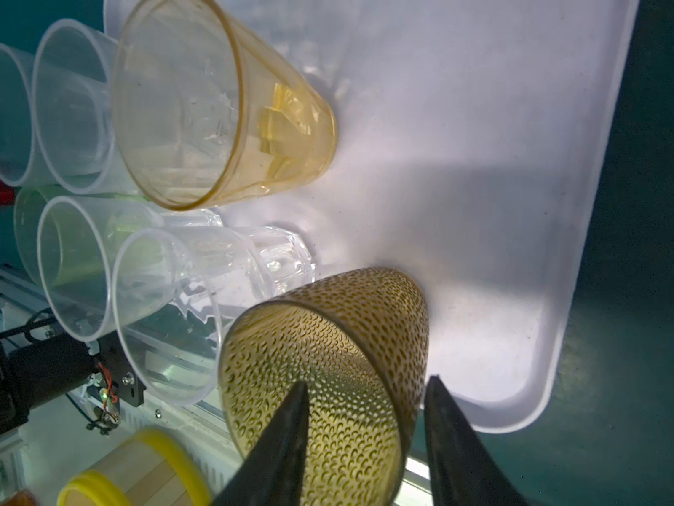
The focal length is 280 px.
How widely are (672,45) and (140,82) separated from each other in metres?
0.240

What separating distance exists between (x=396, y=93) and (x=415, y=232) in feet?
0.252

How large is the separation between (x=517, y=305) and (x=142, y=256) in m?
0.209

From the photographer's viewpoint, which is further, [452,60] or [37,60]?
[37,60]

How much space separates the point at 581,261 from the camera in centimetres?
13.5

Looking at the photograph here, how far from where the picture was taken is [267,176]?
0.133 metres

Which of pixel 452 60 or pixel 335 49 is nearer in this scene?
pixel 452 60

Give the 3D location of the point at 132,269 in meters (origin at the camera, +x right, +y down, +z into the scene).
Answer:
(-0.113, 0.008, 0.170)

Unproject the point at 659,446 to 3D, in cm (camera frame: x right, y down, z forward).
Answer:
(15.9, 8.9, 13.4)

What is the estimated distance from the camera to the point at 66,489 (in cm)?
31.5

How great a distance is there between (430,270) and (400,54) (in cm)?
11.8

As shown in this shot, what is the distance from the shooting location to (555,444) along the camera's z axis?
15.7cm

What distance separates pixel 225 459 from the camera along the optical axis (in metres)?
0.305

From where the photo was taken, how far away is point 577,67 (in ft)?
0.386

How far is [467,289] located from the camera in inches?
6.32

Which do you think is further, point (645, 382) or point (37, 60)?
point (37, 60)

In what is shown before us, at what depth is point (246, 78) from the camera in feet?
0.335
